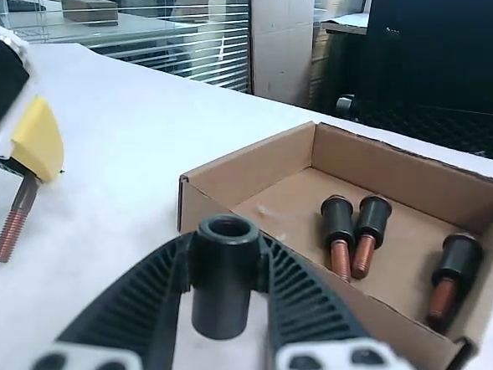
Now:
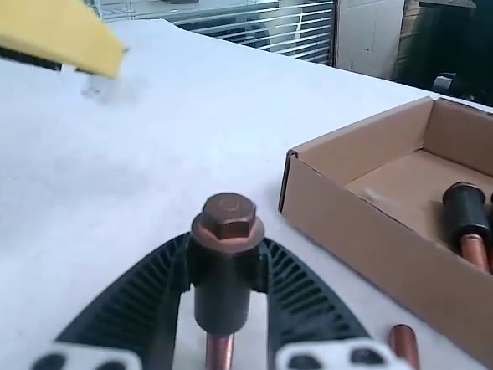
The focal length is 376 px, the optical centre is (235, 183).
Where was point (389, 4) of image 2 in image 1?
[299, 31]
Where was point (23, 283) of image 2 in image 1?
out of view
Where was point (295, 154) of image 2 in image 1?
[186, 179]
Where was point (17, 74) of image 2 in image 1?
out of view
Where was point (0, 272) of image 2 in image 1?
out of view
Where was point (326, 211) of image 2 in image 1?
hidden
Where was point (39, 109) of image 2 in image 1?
out of view
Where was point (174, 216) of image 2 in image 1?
[76, 243]
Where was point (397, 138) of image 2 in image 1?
[287, 159]
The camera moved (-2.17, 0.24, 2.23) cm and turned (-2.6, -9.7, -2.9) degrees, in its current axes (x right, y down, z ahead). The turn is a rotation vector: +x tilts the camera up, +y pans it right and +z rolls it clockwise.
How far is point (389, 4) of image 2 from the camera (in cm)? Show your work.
Match in image 1: (299, 31)
Lens distortion: small
With the camera's turn undone = (299, 31) rotated by (2.6, 9.7, 2.9) degrees = (378, 8)
Shift in x = 378 - 389 = -11 px
Pixels from centre = 378 - 235 = 143 px
Depth = (focal length * move right - pixels from centre * move ahead) / shift = (376 * (-2.17) - 143 * 2.23) / (-11) = (-815.92 - 318.89) / (-11) = -1134.81 / (-11) = 103.2 cm
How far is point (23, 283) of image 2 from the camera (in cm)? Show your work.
Match in image 1: out of view, so can't triangulate
Depth: about 17.5 cm
